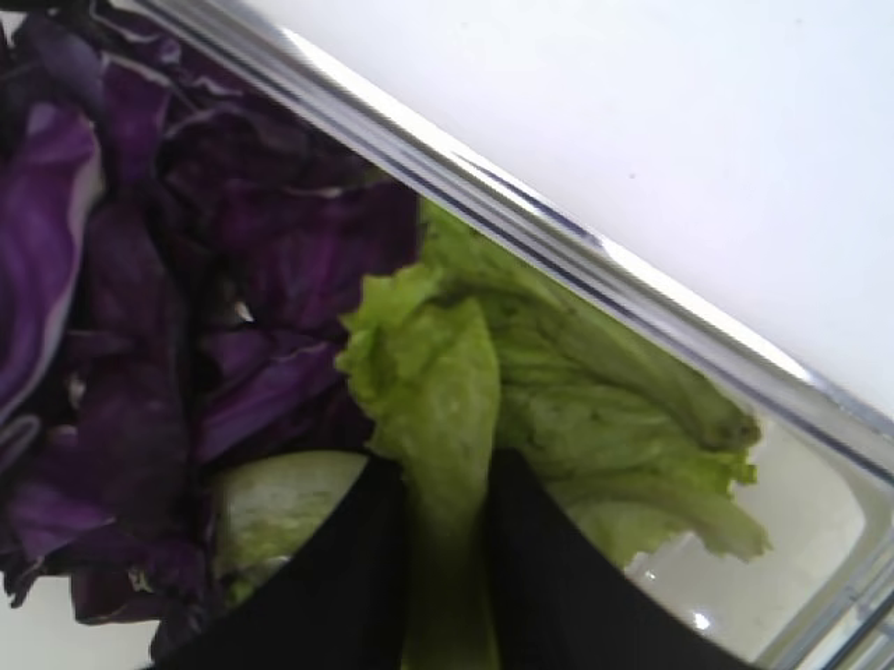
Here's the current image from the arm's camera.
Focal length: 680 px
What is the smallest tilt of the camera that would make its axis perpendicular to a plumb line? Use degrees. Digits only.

76

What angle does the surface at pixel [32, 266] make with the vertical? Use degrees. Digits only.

79

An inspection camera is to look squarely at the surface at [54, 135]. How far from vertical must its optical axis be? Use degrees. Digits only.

30

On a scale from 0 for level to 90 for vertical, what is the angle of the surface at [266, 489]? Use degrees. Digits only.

13

